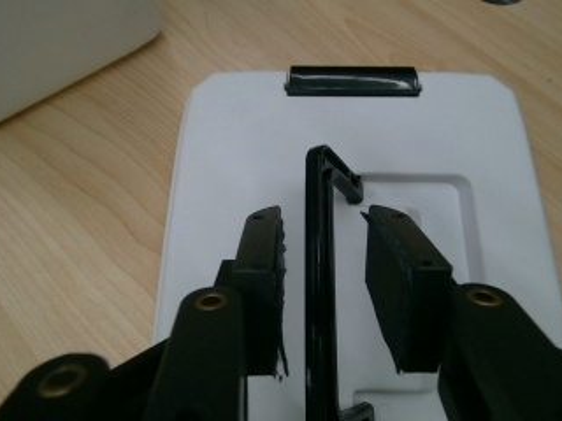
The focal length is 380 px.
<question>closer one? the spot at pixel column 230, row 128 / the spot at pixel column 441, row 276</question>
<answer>It looks like the spot at pixel column 441, row 276 is nearer.</answer>
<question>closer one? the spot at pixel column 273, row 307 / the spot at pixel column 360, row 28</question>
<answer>It looks like the spot at pixel column 273, row 307 is nearer.</answer>
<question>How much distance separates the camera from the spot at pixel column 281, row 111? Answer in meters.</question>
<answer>The spot at pixel column 281, row 111 sits about 0.194 m away.</answer>
